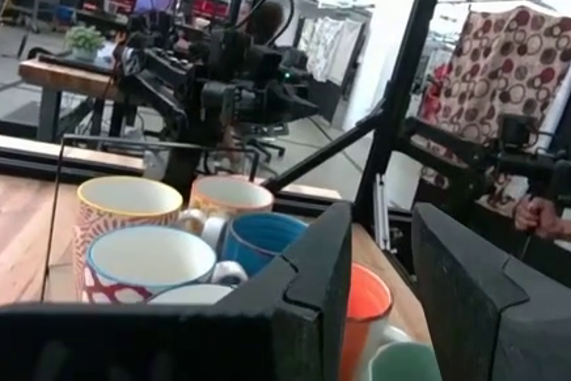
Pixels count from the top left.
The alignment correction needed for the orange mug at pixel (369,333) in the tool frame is 5 millimeters right and 169 millimeters down.
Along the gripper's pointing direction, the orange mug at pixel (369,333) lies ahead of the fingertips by 140 millimeters.
